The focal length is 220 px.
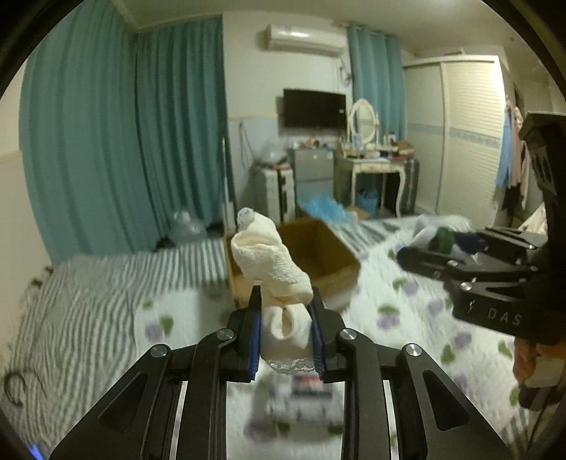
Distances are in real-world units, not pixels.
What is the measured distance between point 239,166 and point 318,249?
1.79 m

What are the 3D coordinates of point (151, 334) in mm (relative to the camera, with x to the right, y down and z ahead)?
(-248, 184, 335)

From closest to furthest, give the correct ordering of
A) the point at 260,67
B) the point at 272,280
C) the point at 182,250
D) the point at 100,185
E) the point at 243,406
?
the point at 272,280 → the point at 243,406 → the point at 182,250 → the point at 100,185 → the point at 260,67

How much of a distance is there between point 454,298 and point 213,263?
50.9cm

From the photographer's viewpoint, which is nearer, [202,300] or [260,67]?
[202,300]

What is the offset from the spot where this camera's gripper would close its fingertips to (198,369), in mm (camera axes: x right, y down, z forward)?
(-25, 6, -75)

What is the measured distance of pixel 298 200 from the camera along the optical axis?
194.6 cm

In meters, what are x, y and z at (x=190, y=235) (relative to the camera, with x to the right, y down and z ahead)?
(-0.679, -0.019, 1.539)

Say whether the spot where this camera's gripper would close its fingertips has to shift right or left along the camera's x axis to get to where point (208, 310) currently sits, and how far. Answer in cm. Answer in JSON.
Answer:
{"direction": "left", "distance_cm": 14.0}

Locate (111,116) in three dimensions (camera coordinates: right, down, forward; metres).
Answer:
(-1.240, -0.890, 1.041)

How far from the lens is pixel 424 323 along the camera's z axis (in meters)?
0.34

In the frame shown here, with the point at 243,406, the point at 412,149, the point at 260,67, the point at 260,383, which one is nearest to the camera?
the point at 243,406

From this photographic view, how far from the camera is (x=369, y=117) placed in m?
2.07

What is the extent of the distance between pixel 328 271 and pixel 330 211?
4.146 feet

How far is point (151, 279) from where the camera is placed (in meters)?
0.47

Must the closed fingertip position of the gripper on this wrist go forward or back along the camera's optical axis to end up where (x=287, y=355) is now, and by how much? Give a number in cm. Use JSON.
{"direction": "back", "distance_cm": 4.8}

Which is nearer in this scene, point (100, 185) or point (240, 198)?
point (100, 185)

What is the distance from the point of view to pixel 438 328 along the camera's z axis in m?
0.32

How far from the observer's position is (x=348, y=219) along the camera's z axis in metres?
1.68

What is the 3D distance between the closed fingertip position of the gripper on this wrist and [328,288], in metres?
0.22

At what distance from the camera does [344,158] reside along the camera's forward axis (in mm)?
2048

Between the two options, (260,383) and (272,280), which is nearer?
(272,280)

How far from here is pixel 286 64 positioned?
1704 mm

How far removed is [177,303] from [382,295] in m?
0.43

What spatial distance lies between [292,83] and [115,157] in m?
1.76

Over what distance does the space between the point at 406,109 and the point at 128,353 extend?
10.688 feet

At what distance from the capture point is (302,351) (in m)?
0.08
